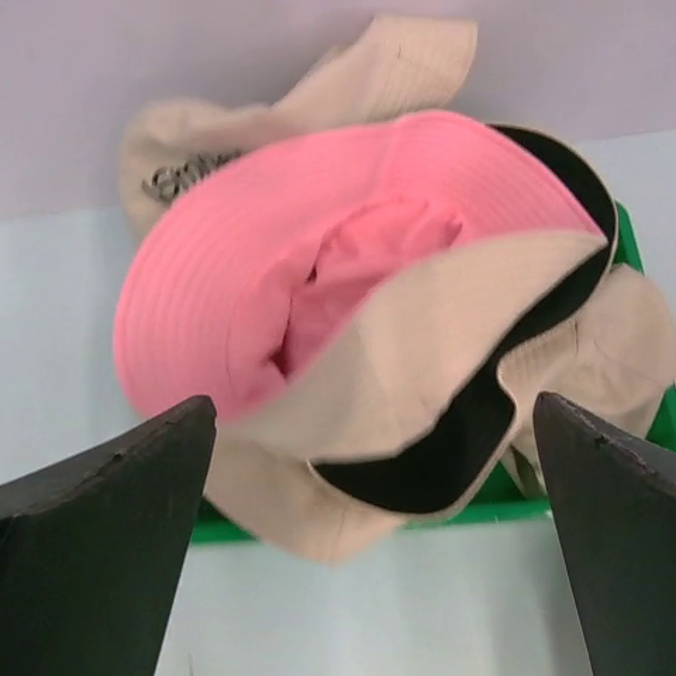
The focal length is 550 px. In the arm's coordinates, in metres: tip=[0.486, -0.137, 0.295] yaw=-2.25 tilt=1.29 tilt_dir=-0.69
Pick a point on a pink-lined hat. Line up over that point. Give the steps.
Pink-lined hat: pixel (348, 269)
Going straight down, the gripper lands at: (362, 498)
Error right in the image ≈ -0.010 m
Error up in the image ≈ 0.150 m
Image right, in the arm's axes = (cos(yaw), sin(yaw)) = (cos(-2.25), sin(-2.25)) = (-0.628, -0.778)
Image up, in the arm's axes = (-sin(yaw), cos(yaw)) = (0.778, -0.628)
Move = error right × image right + error up × image up = -0.010 × (-0.628, -0.778) + 0.150 × (0.778, -0.628) = (0.123, -0.086) m
Goal = tip + move = (0.486, -0.137) + (0.123, -0.086) = (0.609, -0.223) m
Distance to move = √(0.123² + (-0.086)²) = 0.150 m
Already lined up (within 0.02 m)? 0.150 ≥ 0.02, so no
